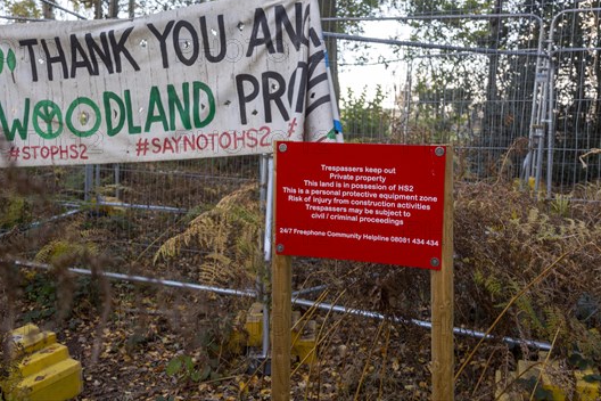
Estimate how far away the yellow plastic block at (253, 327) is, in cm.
379.1
